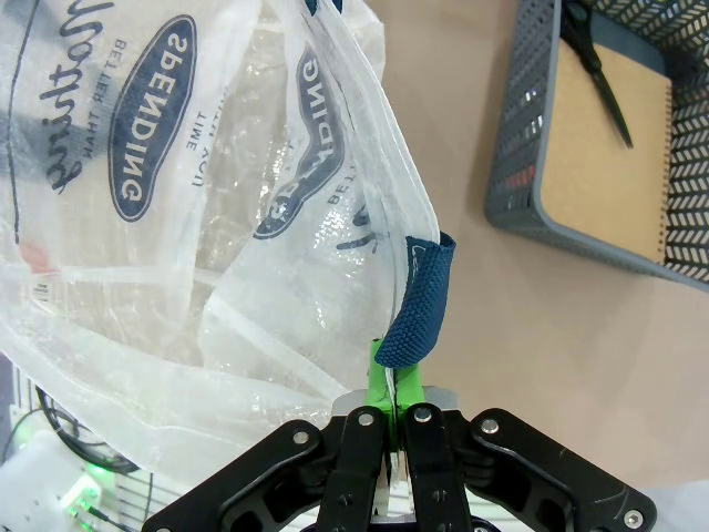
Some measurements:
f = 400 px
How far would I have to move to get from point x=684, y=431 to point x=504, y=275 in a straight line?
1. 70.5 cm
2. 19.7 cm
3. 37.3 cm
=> 3
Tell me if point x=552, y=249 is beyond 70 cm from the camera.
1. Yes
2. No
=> 2
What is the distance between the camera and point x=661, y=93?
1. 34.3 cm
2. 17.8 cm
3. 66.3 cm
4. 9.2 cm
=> 1
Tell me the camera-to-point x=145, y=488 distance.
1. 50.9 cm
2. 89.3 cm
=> 1
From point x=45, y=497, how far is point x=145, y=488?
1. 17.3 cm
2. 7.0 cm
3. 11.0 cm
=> 1
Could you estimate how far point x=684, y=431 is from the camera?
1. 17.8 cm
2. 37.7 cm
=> 2
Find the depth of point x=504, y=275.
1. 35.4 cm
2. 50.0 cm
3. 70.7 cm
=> 1
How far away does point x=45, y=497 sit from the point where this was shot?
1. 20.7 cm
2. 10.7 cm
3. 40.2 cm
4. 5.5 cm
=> 3
